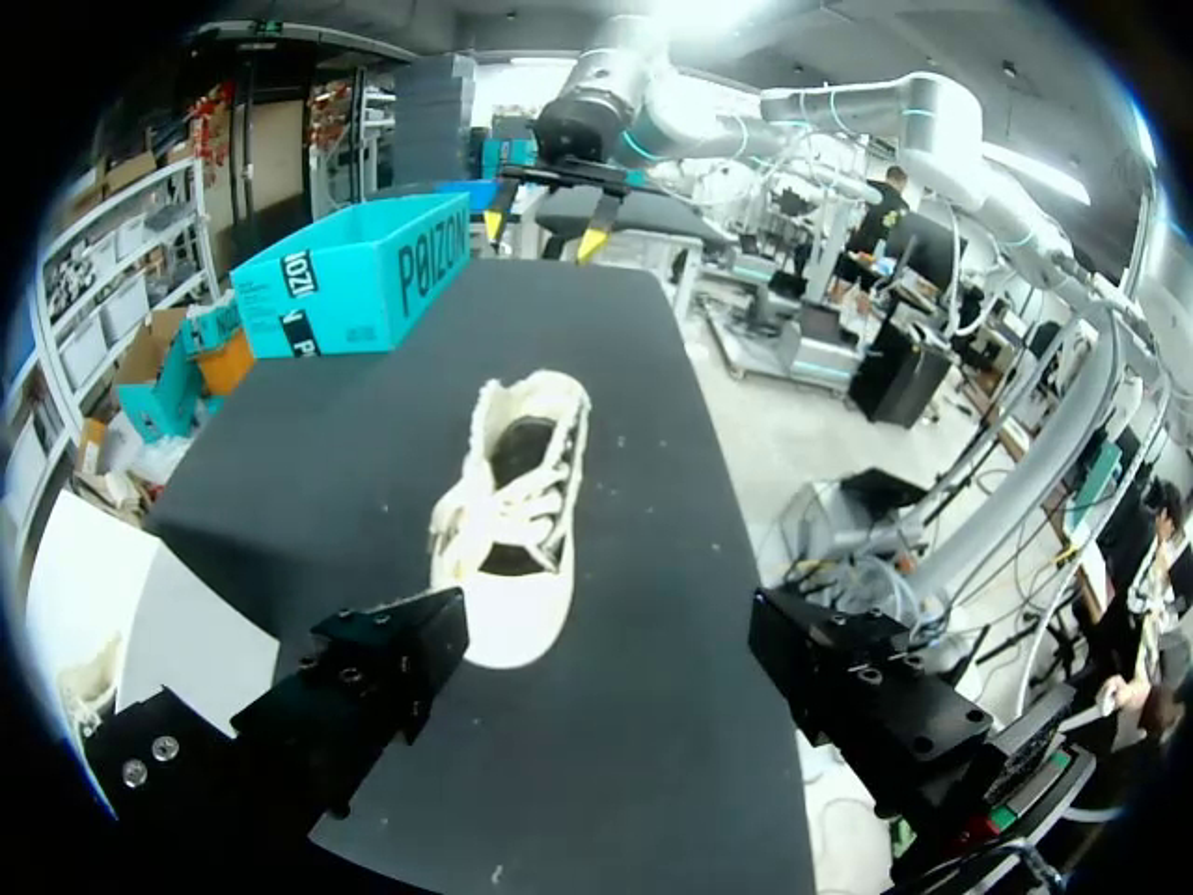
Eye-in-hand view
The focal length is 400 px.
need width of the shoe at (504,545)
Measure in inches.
3.6 inches
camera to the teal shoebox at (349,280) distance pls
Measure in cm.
37.2 centimeters
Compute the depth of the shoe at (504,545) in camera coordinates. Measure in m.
0.230 meters
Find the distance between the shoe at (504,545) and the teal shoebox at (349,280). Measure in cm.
39.6 centimeters
